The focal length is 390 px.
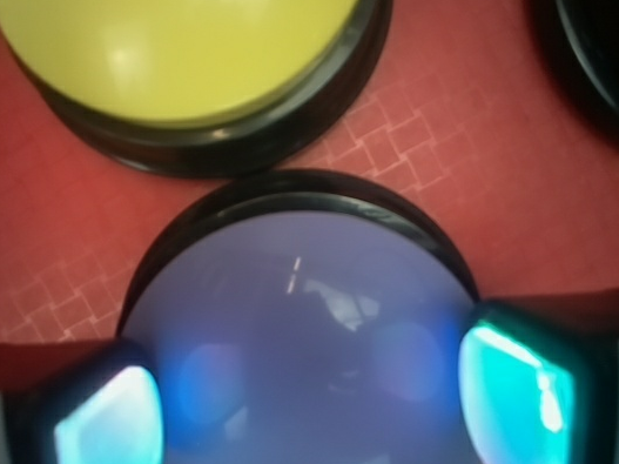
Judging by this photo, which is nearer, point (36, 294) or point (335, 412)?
point (335, 412)

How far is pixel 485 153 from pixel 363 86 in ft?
0.12

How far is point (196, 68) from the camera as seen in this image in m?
0.06

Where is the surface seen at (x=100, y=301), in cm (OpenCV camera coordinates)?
(-5.4, 1.8, 9.8)

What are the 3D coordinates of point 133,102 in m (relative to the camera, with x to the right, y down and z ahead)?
(-0.029, -0.021, 0.061)

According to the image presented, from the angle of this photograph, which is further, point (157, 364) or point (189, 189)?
point (189, 189)

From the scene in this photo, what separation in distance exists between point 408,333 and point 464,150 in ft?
0.17

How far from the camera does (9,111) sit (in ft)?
0.31

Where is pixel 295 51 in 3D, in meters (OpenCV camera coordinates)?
(-0.002, -0.029, 0.061)

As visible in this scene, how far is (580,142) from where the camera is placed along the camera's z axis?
0.321ft

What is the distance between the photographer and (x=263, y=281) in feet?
0.22

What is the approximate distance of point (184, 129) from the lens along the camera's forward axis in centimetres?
6.7

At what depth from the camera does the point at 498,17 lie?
0.309ft

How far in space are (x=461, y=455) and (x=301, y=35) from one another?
0.08 meters

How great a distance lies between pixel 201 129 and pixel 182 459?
0.200ft

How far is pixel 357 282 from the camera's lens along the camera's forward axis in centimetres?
6.6

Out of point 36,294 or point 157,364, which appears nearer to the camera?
point 157,364

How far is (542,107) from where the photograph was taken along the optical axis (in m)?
0.10

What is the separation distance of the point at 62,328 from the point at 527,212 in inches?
4.95

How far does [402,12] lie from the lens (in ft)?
0.31

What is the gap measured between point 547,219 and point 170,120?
3.71 inches
